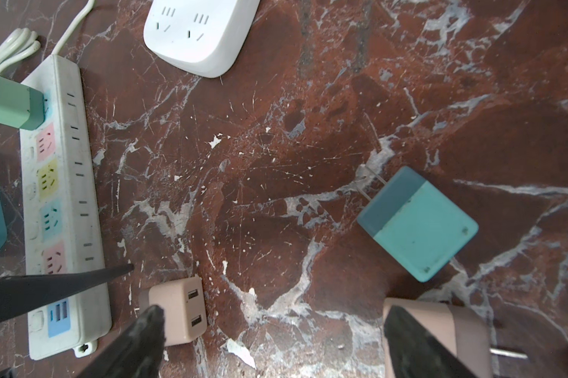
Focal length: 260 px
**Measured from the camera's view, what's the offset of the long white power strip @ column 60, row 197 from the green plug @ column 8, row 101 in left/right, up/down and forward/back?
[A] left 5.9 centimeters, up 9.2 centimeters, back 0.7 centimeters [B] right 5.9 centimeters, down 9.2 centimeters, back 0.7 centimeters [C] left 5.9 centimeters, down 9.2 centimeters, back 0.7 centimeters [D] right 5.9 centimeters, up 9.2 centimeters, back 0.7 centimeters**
[B]

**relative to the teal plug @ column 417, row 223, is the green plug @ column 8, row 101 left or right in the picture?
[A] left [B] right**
[A]

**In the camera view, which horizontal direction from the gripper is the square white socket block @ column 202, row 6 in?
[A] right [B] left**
[B]

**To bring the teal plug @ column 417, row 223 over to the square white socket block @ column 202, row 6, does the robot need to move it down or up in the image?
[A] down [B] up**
[B]

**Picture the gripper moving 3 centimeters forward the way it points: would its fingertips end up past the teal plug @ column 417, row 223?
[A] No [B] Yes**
[A]

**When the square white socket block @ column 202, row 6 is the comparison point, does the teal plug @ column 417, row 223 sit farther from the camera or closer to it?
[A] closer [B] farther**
[A]

